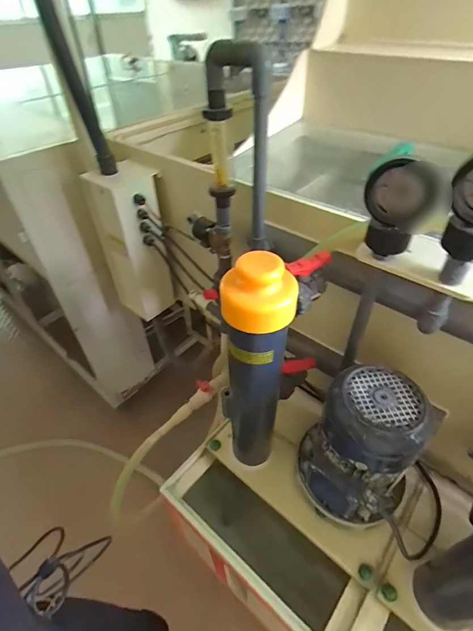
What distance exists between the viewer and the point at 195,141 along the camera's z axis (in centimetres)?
120.9

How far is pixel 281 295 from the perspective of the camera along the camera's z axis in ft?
1.37

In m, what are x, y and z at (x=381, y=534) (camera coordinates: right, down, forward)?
(0.273, 0.411, 0.639)

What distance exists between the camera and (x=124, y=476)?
0.87m

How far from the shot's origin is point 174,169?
0.82 metres

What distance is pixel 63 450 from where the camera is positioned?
4.843 feet

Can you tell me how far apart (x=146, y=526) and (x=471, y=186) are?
1264 millimetres

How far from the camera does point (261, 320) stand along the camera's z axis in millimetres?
425

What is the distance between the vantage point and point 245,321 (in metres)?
0.43

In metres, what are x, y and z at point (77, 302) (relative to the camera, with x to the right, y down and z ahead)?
(-0.532, -0.045, 1.143)

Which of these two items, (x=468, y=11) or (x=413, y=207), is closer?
(x=413, y=207)

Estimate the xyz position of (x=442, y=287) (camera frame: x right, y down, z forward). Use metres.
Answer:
(0.267, -0.036, 0.441)

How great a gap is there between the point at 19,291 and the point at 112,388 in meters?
1.39

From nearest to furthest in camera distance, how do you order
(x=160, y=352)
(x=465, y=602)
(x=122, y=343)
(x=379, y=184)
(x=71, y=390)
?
(x=379, y=184), (x=465, y=602), (x=122, y=343), (x=160, y=352), (x=71, y=390)

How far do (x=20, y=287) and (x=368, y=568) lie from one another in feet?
8.25

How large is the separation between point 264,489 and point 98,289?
795 millimetres

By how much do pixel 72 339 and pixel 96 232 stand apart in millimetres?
1322

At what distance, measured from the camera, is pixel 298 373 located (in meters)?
0.72

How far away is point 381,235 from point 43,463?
1598mm

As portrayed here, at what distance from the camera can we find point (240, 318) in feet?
1.43

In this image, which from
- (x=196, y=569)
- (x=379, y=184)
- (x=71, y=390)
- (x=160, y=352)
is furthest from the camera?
(x=71, y=390)

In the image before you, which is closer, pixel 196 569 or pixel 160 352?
pixel 196 569

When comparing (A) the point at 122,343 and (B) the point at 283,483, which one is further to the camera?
(A) the point at 122,343
